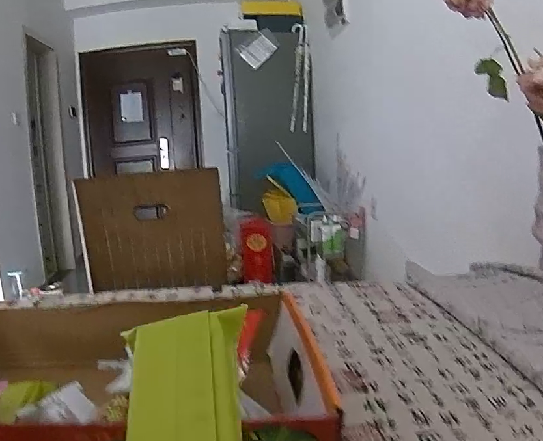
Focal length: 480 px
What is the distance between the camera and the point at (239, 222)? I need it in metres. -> The distance from the camera to the point at (239, 222) is 2.051 metres.
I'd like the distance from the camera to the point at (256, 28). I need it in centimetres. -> The camera sees the point at (256, 28) at a depth of 306.6 centimetres.
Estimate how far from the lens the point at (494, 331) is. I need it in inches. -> The distance from the camera to the point at (494, 331) is 20.1 inches.
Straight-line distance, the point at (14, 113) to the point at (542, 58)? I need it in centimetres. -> The point at (14, 113) and the point at (542, 58) are 328.2 centimetres apart.
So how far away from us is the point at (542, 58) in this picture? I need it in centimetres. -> Seen from the camera, the point at (542, 58) lies at a depth of 51.2 centimetres.
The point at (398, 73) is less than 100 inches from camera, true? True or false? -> true
